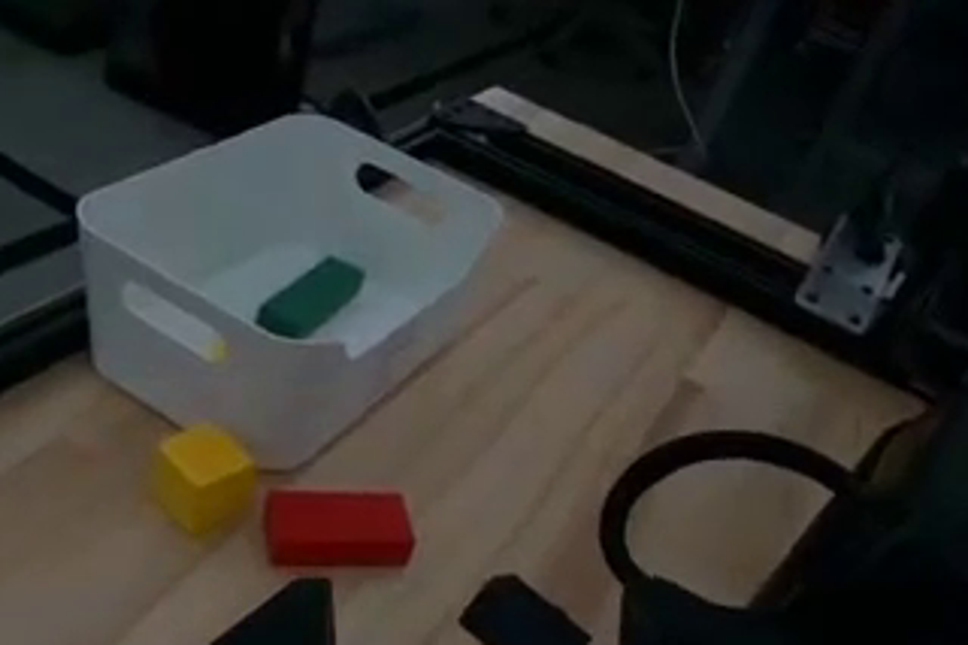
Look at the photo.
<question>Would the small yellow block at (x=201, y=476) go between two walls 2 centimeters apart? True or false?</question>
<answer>false</answer>
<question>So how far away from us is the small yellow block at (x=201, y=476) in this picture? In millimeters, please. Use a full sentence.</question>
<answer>Looking through the camera, the small yellow block at (x=201, y=476) is about 398 millimeters away.</answer>
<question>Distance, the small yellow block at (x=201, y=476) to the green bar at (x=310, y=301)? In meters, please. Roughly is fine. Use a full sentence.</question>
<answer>As the crow flies, the small yellow block at (x=201, y=476) to the green bar at (x=310, y=301) is 0.17 meters.</answer>
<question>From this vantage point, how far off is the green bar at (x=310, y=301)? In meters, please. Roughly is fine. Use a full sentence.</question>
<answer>Along the camera's viewing axis, the green bar at (x=310, y=301) is 0.53 meters out.</answer>
